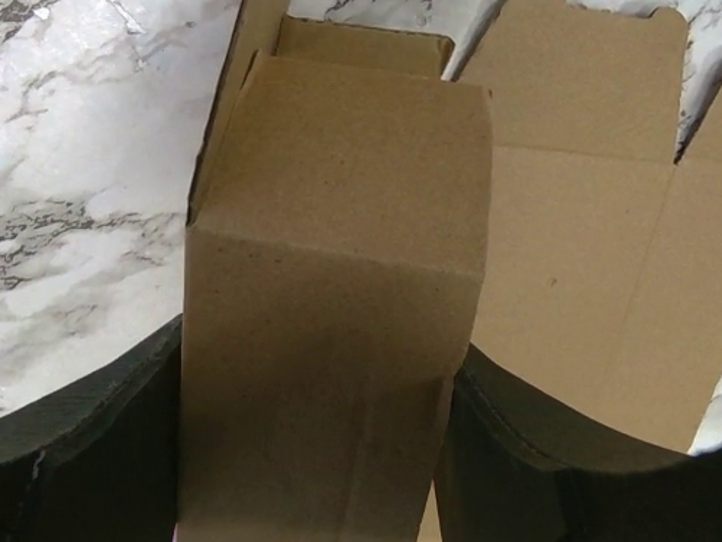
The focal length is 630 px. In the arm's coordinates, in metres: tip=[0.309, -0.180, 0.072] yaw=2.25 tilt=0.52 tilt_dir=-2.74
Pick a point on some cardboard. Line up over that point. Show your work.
Cardboard: at (335, 248)
Going straight down, the gripper lands at: (308, 327)
Offset right in the image: about 0.000 m
Offset up in the image: about 0.036 m
Image right, in the arm's axes = (cos(yaw), sin(yaw)) = (cos(2.25), sin(2.25)) = (-0.628, 0.778)
Image up, in the arm's axes = (-sin(yaw), cos(yaw)) = (-0.778, -0.628)
Move = offset right * image right + offset up * image up = 0.000 * (-0.628, 0.778) + 0.036 * (-0.778, -0.628) = (-0.028, -0.023) m
New position = tip + move = (0.309, -0.180) + (-0.028, -0.023) = (0.281, -0.203) m
Length of the move = sqrt((-0.028)^2 + (-0.023)^2) = 0.036 m
Lined up already (within 0.02 m)? 0.036 >= 0.02, so no
